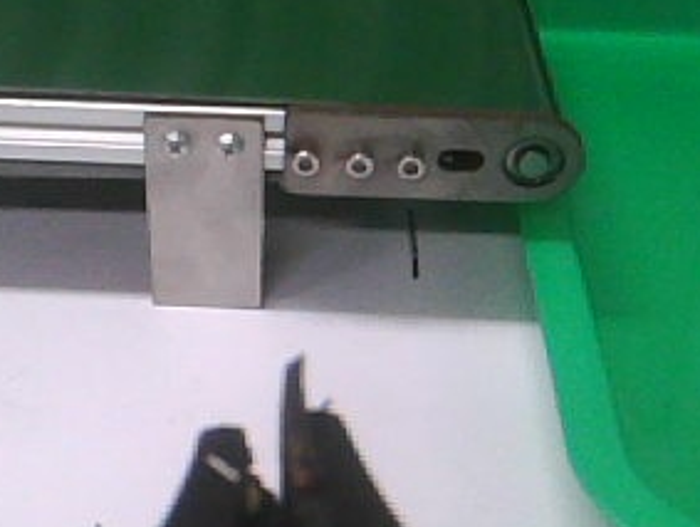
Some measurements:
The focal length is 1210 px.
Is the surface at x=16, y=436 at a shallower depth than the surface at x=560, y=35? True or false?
true

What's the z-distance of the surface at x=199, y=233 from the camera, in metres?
The surface at x=199, y=233 sits 0.352 meters from the camera.

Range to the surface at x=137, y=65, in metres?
The estimated depth of the surface at x=137, y=65 from the camera is 0.342 meters.

